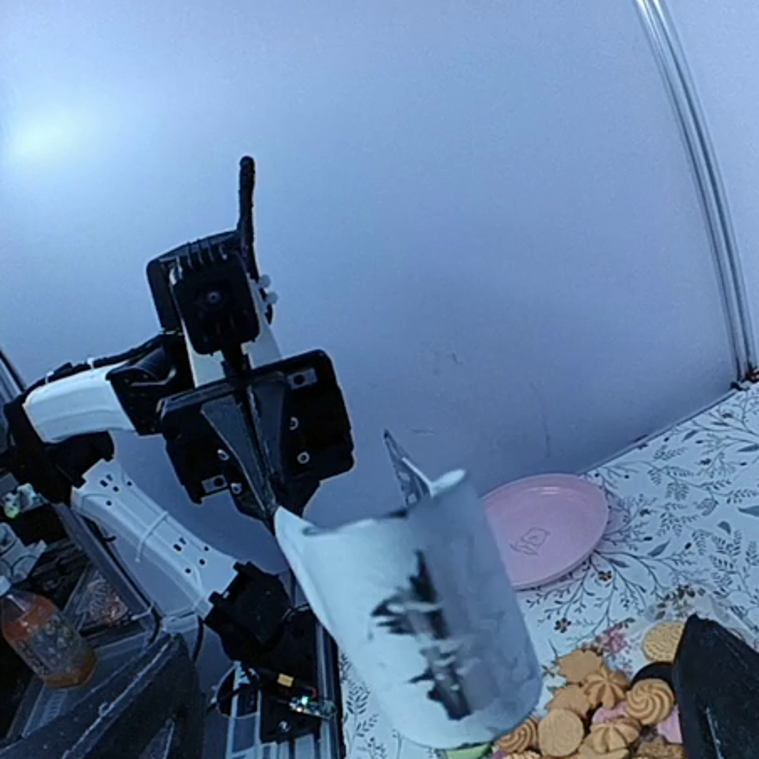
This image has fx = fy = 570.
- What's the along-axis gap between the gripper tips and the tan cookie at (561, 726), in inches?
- roughly 7.0 in
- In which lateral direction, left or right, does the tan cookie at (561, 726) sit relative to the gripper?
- right
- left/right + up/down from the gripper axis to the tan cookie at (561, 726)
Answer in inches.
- 4.2 in right / 13.6 in down
